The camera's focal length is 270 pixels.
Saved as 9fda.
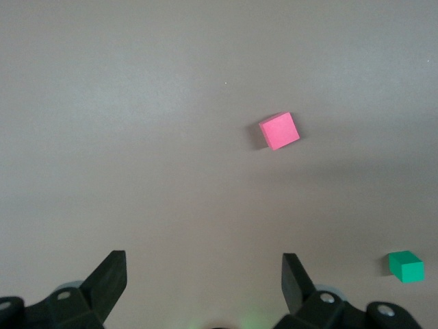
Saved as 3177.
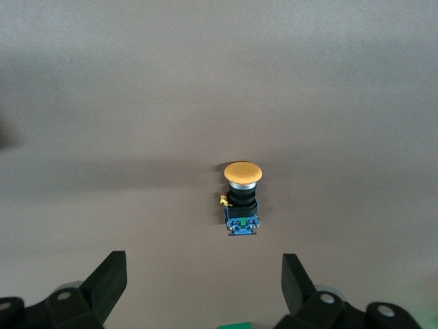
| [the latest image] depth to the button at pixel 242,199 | 0.275 m |
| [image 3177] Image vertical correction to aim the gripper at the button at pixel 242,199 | up |
